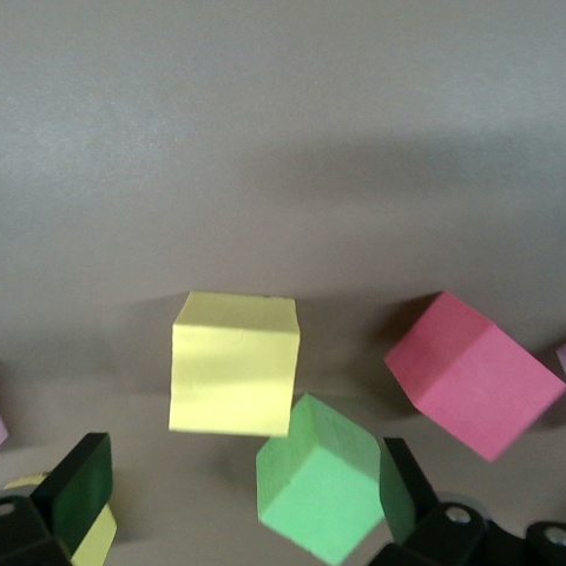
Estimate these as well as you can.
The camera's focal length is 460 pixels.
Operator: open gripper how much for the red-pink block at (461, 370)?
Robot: 0.058 m
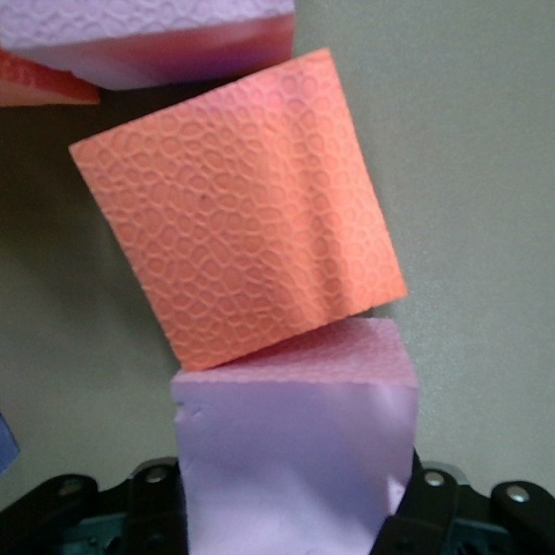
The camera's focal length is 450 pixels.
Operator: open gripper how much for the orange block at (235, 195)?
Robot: 0.056 m
